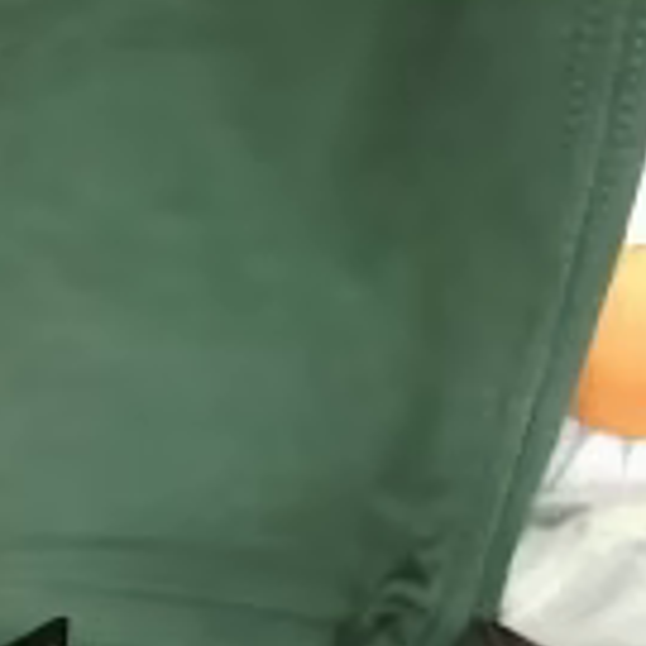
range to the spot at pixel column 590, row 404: 21.4 cm
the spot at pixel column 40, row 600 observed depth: 25.9 cm
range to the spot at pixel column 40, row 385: 23.5 cm
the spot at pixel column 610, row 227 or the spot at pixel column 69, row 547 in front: the spot at pixel column 610, row 227
